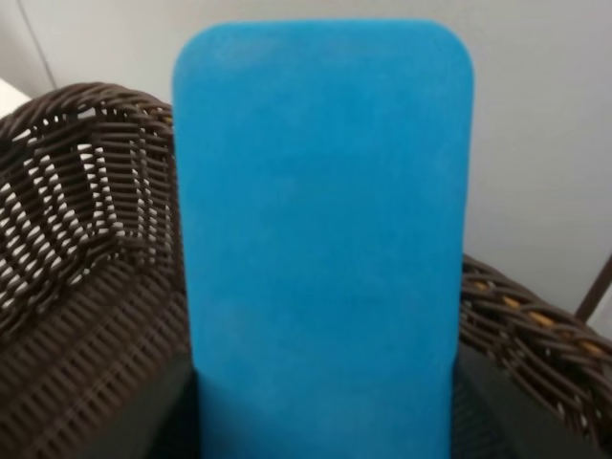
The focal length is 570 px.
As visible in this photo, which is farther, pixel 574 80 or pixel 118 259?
pixel 118 259

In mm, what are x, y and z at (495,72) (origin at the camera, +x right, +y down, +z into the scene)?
(89, -76, 273)

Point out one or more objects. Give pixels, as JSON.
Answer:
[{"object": "block", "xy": [320, 240]}, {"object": "basket weave", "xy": [87, 288]}]

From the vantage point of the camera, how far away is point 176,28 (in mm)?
368

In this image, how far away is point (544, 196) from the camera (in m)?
0.30

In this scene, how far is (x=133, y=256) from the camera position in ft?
1.21

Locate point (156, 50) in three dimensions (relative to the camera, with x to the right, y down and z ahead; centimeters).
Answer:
(-10.1, -12.3, 39.1)

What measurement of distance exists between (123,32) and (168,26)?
0.05 meters

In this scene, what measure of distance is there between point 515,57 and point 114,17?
0.27m

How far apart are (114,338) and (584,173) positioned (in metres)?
0.27

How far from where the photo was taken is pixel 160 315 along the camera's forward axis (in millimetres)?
350

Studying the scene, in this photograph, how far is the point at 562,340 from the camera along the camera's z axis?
242mm

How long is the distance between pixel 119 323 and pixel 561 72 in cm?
27.1

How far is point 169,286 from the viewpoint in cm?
36.1

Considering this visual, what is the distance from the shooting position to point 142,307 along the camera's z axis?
0.35 metres

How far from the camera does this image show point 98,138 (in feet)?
1.09

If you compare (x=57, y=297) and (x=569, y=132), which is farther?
(x=57, y=297)
